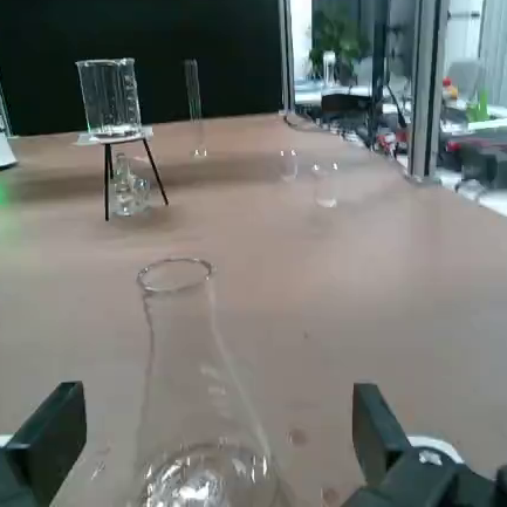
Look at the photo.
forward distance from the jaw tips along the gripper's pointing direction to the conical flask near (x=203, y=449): 5 inches
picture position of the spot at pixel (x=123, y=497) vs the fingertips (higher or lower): lower
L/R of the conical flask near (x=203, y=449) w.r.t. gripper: left
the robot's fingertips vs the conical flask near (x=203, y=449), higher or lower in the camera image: higher
